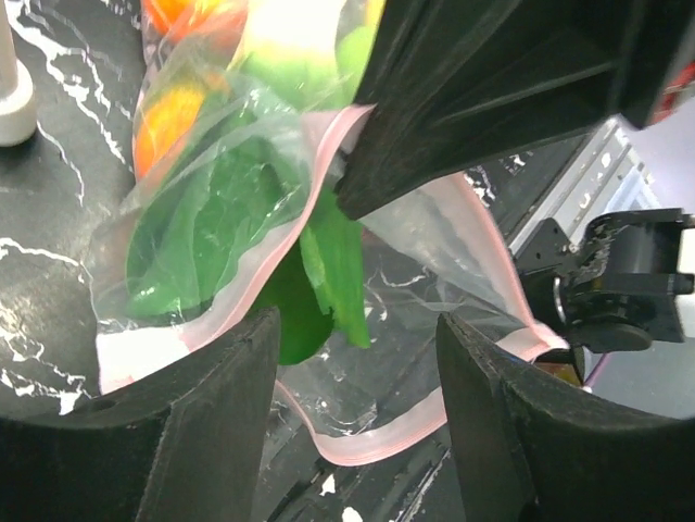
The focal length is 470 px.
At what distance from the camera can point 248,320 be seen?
13.3 cm

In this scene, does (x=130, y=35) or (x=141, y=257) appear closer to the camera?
(x=141, y=257)

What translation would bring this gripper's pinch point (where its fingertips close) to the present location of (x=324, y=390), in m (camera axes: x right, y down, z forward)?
(-0.018, 0.069, 0.170)

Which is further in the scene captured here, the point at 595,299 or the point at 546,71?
the point at 595,299

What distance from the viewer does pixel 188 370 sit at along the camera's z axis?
0.096 meters

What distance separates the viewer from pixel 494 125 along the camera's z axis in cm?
13.4

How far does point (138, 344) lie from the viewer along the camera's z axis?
136 millimetres

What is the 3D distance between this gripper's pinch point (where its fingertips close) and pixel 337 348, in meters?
0.185

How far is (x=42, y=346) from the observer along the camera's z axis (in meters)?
0.249

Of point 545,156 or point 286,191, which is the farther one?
point 545,156

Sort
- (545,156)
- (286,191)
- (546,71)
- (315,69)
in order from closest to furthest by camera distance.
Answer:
1. (546,71)
2. (286,191)
3. (315,69)
4. (545,156)

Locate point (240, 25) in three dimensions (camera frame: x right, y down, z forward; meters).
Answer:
(-0.051, -0.112, 0.226)

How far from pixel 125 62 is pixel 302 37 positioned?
0.487 feet

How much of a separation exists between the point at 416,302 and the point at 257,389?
0.256m

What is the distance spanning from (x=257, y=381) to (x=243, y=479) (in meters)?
0.024

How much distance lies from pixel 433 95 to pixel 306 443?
0.256m

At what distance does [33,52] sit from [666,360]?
2.074 ft

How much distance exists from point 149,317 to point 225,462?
68 millimetres

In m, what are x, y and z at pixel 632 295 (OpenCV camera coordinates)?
(0.177, 0.021, 0.282)

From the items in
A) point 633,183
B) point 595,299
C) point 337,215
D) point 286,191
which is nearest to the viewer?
point 286,191

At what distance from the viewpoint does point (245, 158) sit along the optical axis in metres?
0.140

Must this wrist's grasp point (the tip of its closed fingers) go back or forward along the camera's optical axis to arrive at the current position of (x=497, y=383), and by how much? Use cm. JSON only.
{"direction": "back", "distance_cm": 6.2}

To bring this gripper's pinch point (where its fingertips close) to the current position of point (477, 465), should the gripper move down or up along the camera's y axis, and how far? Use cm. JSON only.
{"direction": "down", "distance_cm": 2.5}

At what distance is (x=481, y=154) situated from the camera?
0.135 meters

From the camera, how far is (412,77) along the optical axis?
10.7cm

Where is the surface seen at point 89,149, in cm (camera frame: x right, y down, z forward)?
(-15.2, -6.6, 28.0)

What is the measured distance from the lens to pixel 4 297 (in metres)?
0.246
